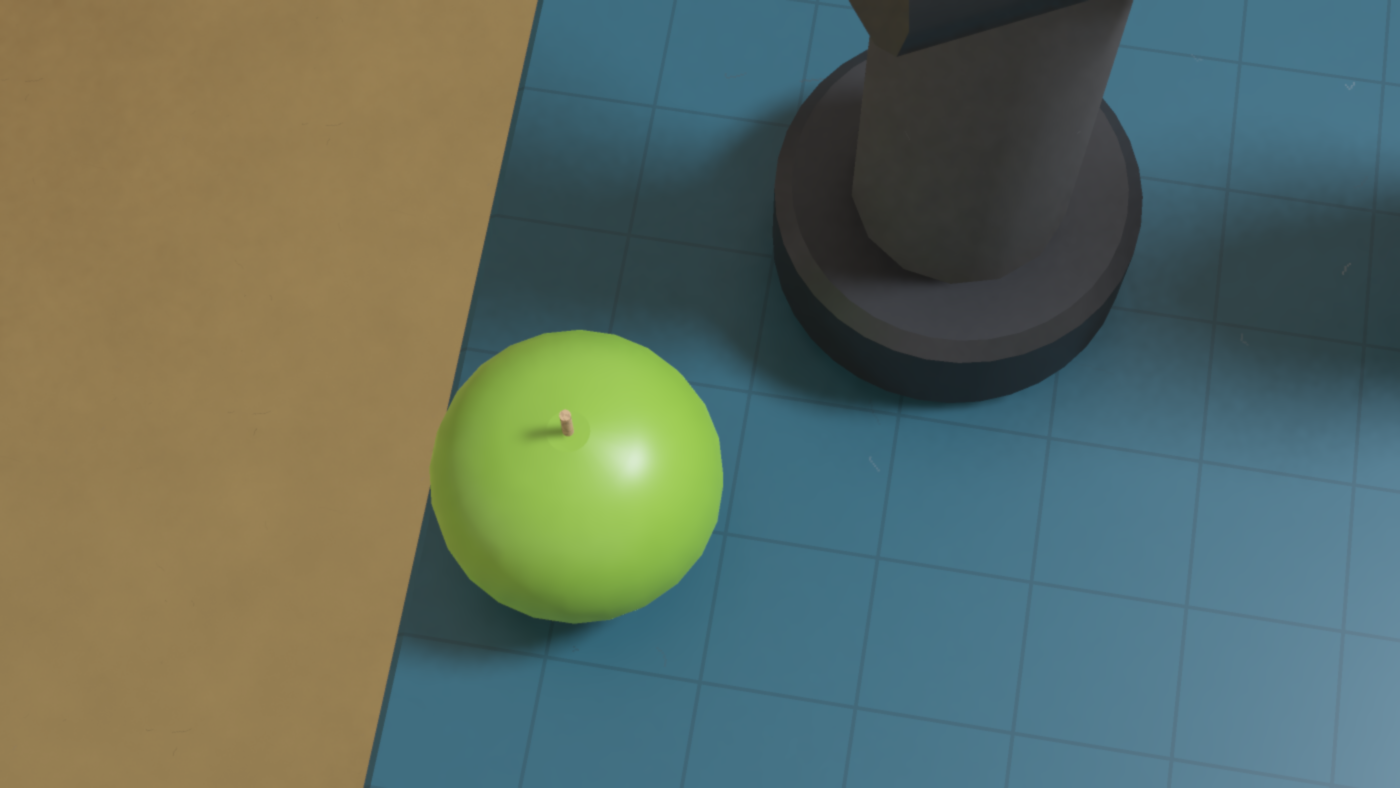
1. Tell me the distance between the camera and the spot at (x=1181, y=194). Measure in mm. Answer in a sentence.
The camera is 590 millimetres from the spot at (x=1181, y=194).
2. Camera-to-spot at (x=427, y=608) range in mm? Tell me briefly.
554 millimetres or so.
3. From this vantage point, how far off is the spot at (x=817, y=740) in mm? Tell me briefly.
About 541 millimetres from the camera.
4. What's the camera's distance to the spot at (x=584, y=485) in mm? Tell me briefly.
About 500 millimetres.
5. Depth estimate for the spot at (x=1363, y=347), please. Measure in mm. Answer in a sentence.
It's 575 millimetres away.
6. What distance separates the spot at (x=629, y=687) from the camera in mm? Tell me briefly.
546 millimetres from the camera.
